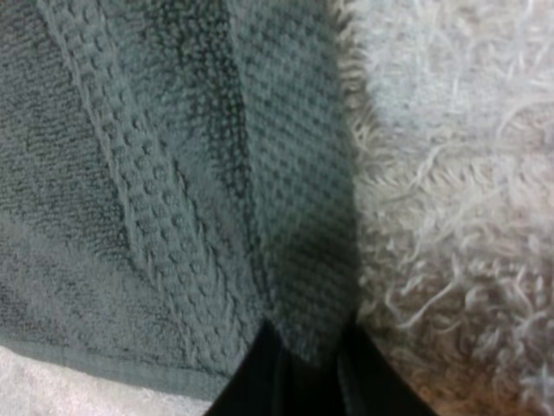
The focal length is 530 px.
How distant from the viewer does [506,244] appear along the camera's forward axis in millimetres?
85

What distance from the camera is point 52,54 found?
13.9 cm

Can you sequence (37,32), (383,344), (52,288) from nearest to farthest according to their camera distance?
1. (383,344)
2. (37,32)
3. (52,288)

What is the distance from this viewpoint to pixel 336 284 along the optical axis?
4.19 inches

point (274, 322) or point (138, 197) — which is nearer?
point (274, 322)

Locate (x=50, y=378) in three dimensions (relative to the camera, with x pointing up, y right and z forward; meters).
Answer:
(-0.070, -0.101, 0.231)

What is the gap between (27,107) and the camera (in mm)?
157

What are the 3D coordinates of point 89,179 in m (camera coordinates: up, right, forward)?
(0.010, -0.056, 0.152)

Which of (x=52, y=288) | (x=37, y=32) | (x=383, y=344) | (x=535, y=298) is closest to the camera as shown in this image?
(x=535, y=298)

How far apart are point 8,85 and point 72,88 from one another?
3.3 centimetres

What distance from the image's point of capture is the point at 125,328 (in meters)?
0.176

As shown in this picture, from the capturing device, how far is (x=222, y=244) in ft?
0.424

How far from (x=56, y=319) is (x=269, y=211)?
135 mm

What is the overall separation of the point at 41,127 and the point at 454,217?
124mm

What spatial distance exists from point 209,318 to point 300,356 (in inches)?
2.05

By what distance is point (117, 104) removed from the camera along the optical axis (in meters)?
0.132

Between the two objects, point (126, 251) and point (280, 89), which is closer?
point (280, 89)

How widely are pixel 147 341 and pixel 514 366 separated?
116 mm

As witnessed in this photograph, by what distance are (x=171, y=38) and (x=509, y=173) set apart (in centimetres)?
7.3

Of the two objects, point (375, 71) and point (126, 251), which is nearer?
point (375, 71)

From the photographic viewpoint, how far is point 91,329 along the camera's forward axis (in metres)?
0.193

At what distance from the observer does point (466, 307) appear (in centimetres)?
9.3

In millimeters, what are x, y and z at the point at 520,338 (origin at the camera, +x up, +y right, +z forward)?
(-20, 40, 89)
